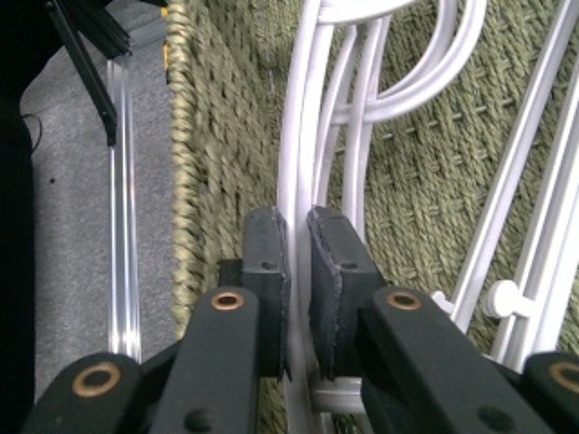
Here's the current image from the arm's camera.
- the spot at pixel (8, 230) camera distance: 96 cm.
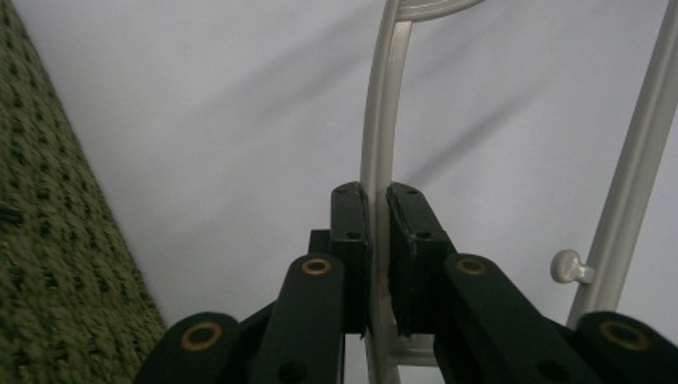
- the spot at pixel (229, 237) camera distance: 18 cm.
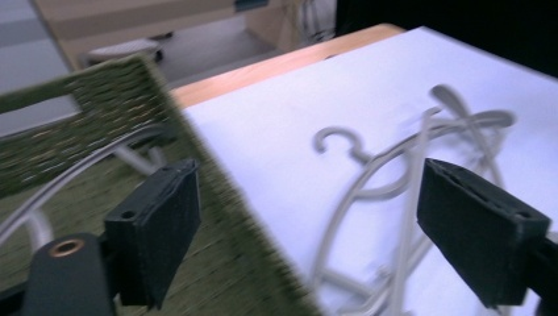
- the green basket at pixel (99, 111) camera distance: 32 cm.
